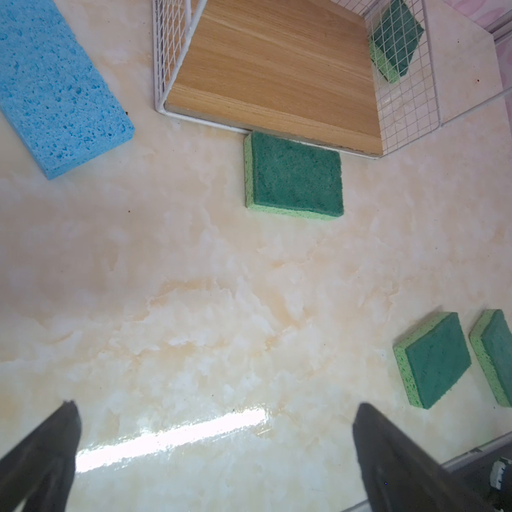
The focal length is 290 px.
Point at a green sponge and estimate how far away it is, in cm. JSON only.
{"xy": [291, 171], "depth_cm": 29.1}
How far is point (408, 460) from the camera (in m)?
0.071
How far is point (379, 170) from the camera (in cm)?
38.5
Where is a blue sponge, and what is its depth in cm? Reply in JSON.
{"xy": [13, 38], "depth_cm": 20.6}
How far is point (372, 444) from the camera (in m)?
0.085
